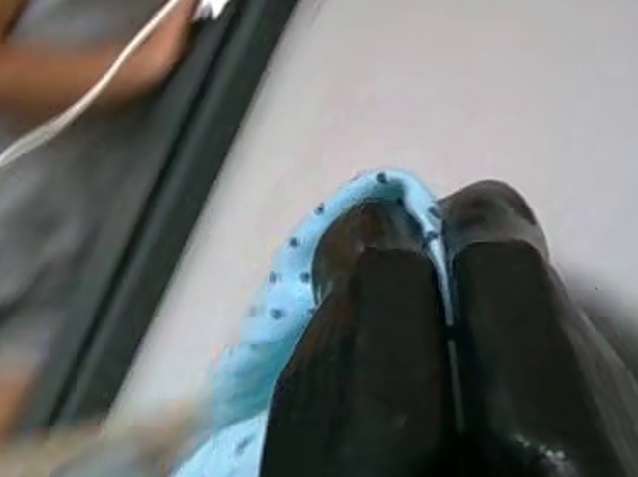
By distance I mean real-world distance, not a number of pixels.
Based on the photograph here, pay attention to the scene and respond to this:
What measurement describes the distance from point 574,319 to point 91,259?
2.450 ft

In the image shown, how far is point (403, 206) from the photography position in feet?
0.318

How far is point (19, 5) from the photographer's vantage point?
0.710 meters

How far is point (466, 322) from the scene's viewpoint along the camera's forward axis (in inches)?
2.64

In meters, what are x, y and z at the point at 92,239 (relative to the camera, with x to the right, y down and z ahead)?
(-0.253, -0.001, 0.805)

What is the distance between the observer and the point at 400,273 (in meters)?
0.072

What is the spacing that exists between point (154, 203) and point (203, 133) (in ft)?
0.300

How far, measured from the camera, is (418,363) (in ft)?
0.206

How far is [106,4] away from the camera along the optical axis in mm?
746

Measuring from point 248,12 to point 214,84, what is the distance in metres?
0.082

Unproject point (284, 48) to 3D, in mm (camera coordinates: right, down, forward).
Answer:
(-36, -196, 702)

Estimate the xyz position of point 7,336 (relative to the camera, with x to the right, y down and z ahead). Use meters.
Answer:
(-0.372, 0.115, 0.879)

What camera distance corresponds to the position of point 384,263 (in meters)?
0.074

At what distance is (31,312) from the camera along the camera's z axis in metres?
0.869

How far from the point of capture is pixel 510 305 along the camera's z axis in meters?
0.066
